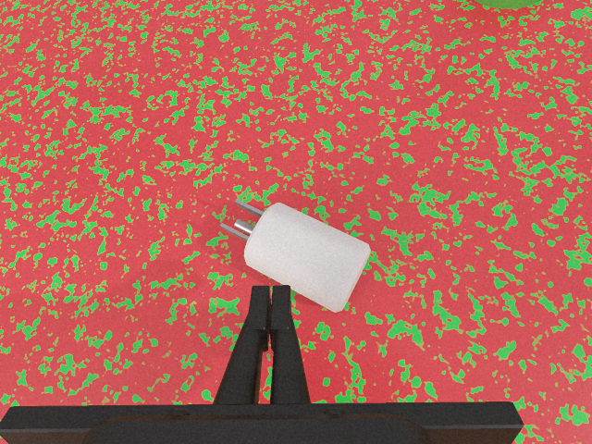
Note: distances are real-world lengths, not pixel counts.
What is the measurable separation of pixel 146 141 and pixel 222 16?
10.0 centimetres

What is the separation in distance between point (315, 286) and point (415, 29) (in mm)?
166

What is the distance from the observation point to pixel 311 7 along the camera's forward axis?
0.736ft

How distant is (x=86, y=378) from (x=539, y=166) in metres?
0.234

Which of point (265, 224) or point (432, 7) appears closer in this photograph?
point (265, 224)

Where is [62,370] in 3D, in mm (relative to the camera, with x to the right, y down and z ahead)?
(-108, 69, 165)

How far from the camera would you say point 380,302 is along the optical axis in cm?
15.8

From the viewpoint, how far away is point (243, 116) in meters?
0.202

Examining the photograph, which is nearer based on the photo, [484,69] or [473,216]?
[473,216]

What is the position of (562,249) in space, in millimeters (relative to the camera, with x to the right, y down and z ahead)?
(117, 12, 156)

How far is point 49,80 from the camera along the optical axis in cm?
23.1

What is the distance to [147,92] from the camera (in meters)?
0.217

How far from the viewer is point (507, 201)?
16.7 cm

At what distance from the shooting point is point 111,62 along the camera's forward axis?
23.0cm

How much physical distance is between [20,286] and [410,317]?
0.193 meters

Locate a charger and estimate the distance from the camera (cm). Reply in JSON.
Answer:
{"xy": [302, 253], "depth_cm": 14.3}

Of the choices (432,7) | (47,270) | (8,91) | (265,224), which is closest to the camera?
(265,224)

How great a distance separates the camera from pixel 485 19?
0.204m
